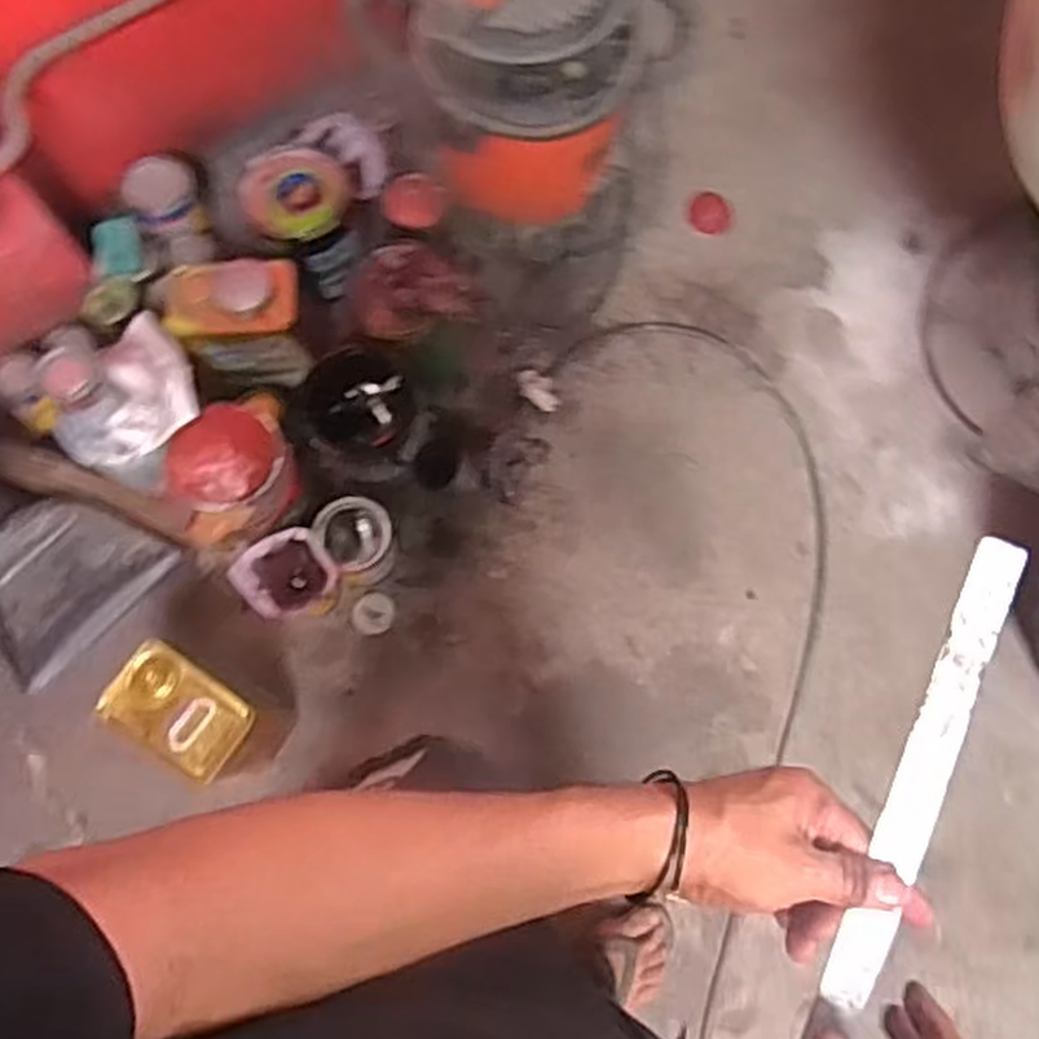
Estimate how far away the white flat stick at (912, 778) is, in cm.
47.6
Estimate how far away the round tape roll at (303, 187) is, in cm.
139.1
